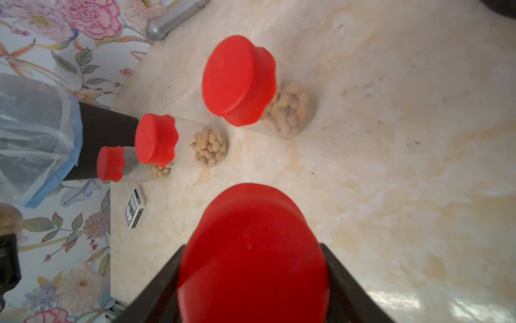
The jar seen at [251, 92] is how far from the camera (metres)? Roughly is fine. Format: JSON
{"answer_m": 0.14}
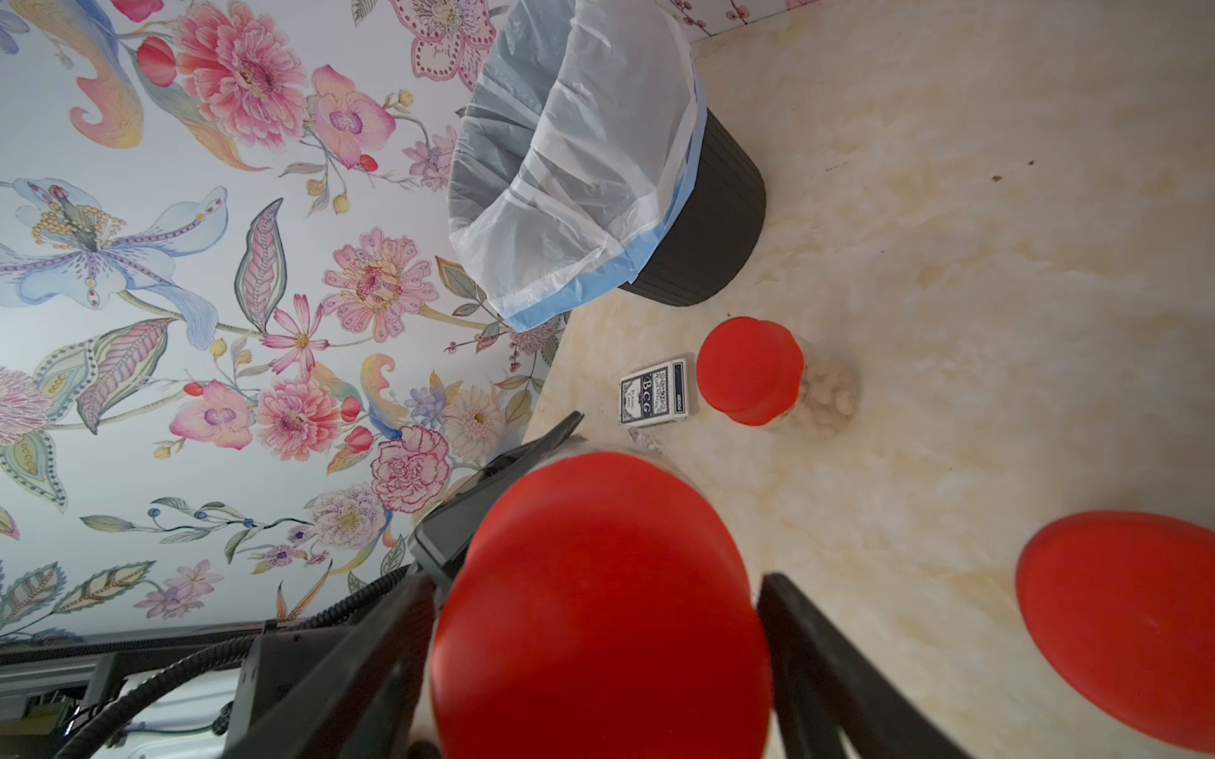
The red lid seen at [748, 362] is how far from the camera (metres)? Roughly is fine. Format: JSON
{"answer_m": 0.29}
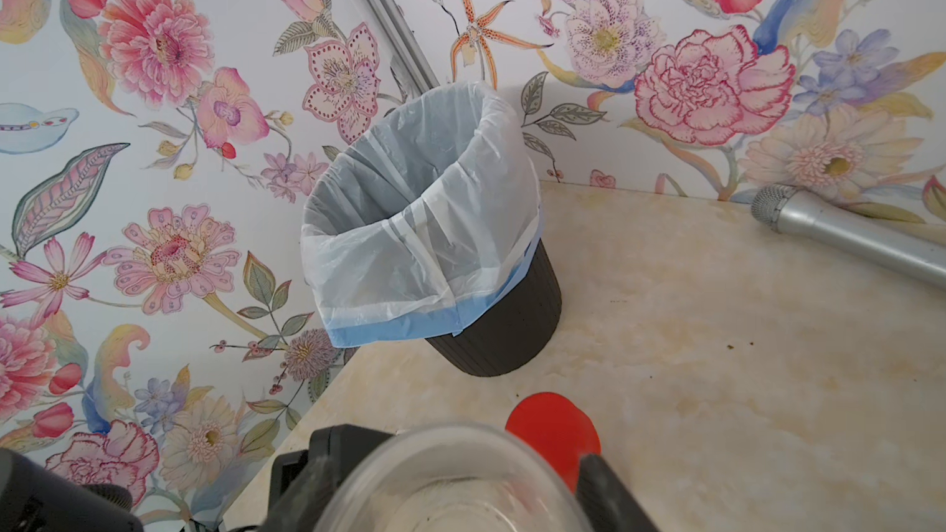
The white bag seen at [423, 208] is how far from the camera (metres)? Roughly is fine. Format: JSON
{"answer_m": 0.34}
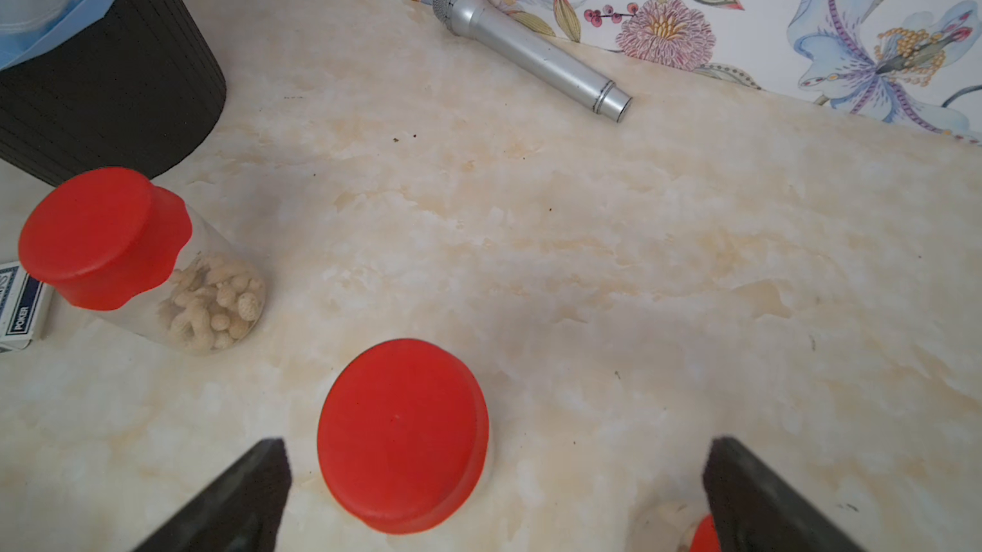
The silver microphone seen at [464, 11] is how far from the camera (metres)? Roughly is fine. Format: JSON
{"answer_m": 0.44}
